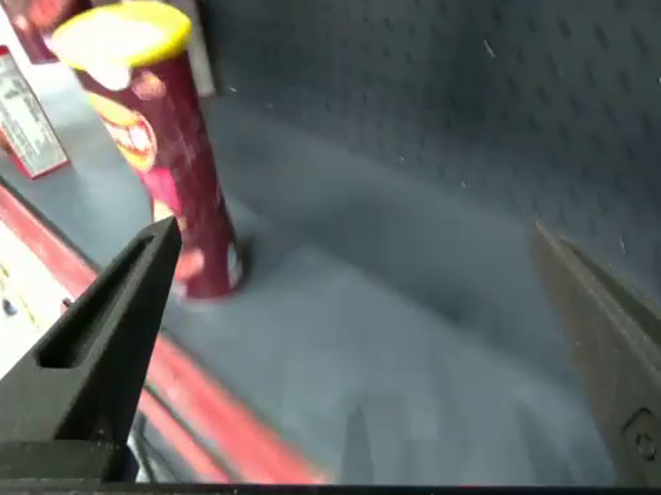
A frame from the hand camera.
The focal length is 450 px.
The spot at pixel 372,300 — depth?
I'd say 385 millimeters.
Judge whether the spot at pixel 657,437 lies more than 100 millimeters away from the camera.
No
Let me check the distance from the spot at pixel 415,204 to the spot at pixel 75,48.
334 millimeters
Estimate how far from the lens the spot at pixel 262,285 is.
The camera is 394 millimeters from the spot at pixel 262,285.
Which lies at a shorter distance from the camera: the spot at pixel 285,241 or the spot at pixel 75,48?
It's the spot at pixel 75,48.
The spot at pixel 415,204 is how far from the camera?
It's about 472 millimeters away.
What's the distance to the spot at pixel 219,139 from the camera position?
Somewhere near 564 millimeters.
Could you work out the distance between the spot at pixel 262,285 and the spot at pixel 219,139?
It's about 254 millimeters.
